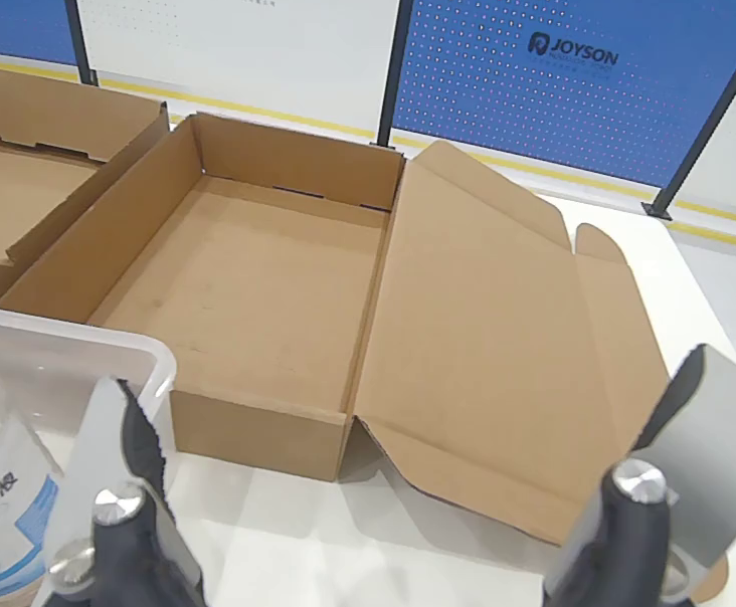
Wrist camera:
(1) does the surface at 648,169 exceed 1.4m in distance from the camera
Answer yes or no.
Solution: Yes.
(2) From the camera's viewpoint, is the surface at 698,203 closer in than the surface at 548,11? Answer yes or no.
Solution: No.
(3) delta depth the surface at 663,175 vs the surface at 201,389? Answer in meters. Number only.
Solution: 2.0
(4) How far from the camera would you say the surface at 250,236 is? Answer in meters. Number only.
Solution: 0.5
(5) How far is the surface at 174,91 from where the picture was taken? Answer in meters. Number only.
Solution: 2.4
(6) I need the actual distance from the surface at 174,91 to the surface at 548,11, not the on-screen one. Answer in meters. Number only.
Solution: 1.7
